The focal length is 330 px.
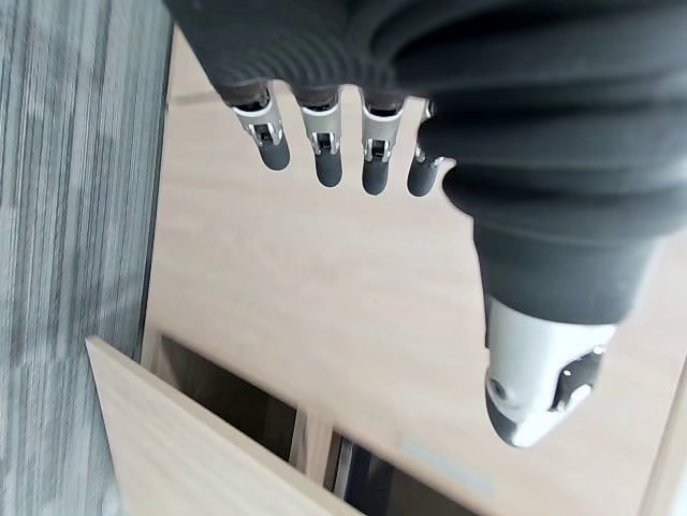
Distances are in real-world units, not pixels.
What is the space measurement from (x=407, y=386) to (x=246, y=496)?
24.2 centimetres

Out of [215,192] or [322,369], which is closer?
[322,369]

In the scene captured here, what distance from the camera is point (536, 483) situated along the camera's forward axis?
1.069 ft

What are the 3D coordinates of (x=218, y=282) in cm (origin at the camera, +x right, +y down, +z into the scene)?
(-22.7, 1.0, 57.6)

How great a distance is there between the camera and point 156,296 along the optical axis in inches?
26.79

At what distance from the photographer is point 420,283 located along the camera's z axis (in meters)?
0.385

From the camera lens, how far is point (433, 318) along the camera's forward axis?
378 mm

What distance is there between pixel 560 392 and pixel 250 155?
53.6 centimetres

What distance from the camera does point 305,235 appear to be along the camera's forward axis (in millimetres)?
471

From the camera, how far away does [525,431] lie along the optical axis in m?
0.088

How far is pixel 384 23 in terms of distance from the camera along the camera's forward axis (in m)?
0.056

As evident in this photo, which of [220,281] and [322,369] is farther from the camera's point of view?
[220,281]

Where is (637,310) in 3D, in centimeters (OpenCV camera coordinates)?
(24.2, 2.9, 28.3)

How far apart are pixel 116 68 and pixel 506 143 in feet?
2.515

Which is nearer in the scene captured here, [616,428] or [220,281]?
[616,428]

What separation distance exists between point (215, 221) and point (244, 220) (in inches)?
2.89

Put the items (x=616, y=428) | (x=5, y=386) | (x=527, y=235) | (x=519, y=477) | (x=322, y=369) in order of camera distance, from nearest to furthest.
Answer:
(x=527, y=235) → (x=616, y=428) → (x=519, y=477) → (x=322, y=369) → (x=5, y=386)

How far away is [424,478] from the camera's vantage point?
0.385 m

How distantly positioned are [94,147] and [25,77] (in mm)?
125

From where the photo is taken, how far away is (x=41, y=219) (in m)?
0.545

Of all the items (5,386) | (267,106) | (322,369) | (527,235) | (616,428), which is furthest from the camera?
(5,386)

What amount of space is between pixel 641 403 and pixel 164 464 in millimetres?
626

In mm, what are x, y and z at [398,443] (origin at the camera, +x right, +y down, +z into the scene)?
(58, 200, 401)
